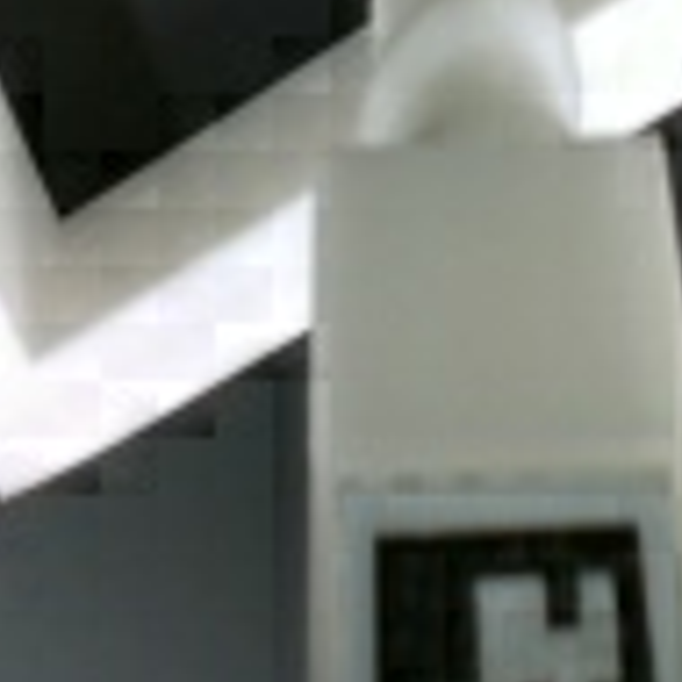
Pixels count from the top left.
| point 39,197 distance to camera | 28cm. |
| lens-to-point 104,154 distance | 28cm. |
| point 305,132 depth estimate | 26cm. |
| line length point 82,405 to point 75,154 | 4cm. |
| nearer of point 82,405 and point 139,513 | Point 82,405. |
